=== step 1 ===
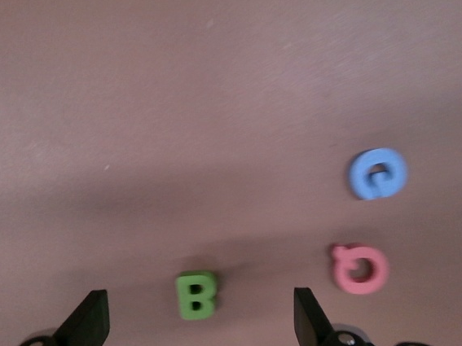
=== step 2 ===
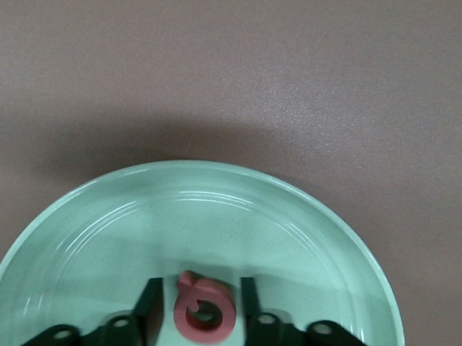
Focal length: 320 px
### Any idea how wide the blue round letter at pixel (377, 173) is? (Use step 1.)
34 millimeters.

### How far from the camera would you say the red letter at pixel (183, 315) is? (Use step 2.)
146 millimeters.

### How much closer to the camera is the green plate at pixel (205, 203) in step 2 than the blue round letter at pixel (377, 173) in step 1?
35 millimeters.

